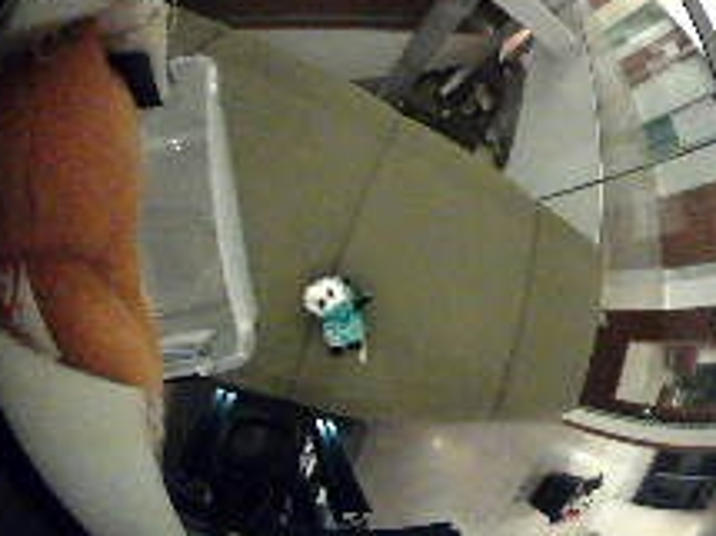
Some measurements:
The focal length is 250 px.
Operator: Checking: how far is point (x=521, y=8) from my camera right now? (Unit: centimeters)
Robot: 211.5 centimeters
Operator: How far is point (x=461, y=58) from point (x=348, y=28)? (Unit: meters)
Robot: 2.885 meters
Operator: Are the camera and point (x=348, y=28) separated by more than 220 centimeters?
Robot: yep
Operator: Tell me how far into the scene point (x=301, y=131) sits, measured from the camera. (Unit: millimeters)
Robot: 495 millimeters
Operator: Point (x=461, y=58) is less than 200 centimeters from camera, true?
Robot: nope
